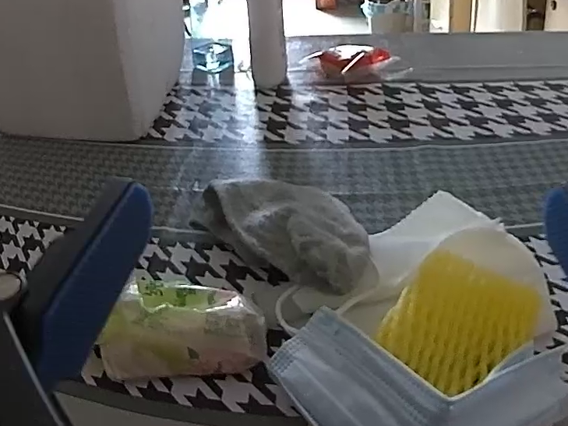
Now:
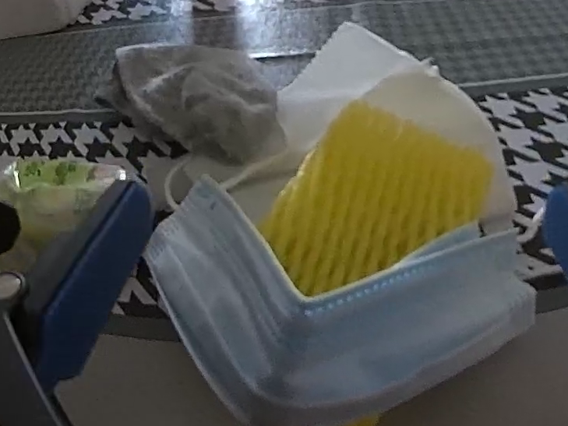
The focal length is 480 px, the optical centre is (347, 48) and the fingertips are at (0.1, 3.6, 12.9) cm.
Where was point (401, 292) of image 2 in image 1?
[495, 392]
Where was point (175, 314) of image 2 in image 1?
[310, 413]
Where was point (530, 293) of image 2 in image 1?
out of view
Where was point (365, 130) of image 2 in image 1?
[448, 273]
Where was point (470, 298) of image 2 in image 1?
[533, 395]
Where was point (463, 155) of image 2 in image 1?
[521, 291]
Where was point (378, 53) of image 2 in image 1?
[461, 214]
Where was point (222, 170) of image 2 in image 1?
[329, 299]
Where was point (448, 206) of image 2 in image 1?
[510, 330]
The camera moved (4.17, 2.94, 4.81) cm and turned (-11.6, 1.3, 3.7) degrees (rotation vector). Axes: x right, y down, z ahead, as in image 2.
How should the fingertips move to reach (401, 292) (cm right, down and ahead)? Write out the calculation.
Same point in image 1: (495, 392)
Lens distortion: too large to triangulate
Estimated depth ≈ 10.3 cm
Right of the camera ≈ 1.3 cm
Down from the camera ≈ 5.8 cm
From the fingertips = (right, down, depth) - fingertips = (1.3, 5.8, 10.3) - (0.1, 3.6, 12.9) = (1.2, 2.2, -2.6) cm
Between the fingers? maybe
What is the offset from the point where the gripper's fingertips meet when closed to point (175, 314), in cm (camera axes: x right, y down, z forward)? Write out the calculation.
Same point in image 1: (310, 413)
Lens distortion: too large to triangulate
Estimated depth ≈ 11.9 cm
Right of the camera ≈ -5.1 cm
Down from the camera ≈ 7.9 cm
From the fingertips = (right, down, depth) - fingertips = (-5.1, 7.9, 11.9) - (0.1, 3.6, 12.9) = (-5.2, 4.3, -1.0) cm
Between the fingers? no
